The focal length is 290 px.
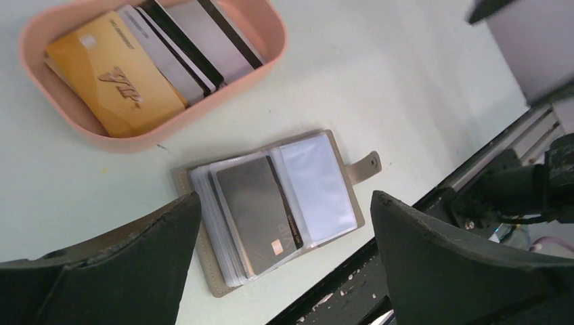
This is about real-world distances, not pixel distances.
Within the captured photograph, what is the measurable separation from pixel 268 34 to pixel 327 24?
0.342ft

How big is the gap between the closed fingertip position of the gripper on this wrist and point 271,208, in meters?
0.093

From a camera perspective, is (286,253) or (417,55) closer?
(286,253)

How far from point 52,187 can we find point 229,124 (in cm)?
13.7

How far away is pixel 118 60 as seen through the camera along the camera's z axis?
0.675 ft

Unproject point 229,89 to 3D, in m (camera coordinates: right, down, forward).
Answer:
(-0.046, -0.058, 0.228)

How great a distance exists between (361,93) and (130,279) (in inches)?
12.50

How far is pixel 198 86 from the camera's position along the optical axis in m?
0.227

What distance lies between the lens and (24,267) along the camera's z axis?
0.052 meters

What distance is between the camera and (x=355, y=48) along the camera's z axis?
0.360m

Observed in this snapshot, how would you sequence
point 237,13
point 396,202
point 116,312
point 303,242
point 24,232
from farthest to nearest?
point 237,13 > point 303,242 > point 24,232 > point 396,202 > point 116,312

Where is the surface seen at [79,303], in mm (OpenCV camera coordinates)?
(-46, 31, 63)

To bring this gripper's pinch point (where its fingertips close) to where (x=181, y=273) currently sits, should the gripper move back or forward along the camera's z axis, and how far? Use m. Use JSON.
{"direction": "back", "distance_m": 0.027}

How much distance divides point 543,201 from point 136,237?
0.411 meters

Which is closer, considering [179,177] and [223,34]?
[179,177]

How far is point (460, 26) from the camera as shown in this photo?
48.8cm

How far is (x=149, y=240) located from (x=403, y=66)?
0.393 metres

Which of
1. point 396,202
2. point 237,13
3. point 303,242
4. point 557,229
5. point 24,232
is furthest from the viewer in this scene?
point 557,229

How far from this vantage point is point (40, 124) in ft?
0.660

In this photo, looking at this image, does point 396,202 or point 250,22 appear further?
point 250,22

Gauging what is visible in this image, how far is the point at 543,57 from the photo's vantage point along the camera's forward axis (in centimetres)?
54.1

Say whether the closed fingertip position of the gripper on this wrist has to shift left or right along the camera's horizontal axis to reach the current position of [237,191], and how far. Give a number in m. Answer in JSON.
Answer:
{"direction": "left", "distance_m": 0.039}

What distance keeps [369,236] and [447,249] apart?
235 mm

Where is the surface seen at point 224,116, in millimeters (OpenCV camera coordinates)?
(-58, -42, 263)

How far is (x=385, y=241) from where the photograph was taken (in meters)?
0.128

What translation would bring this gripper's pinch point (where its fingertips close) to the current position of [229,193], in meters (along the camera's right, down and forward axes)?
(-0.044, 0.005, 0.076)

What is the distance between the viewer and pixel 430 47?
43.4 centimetres
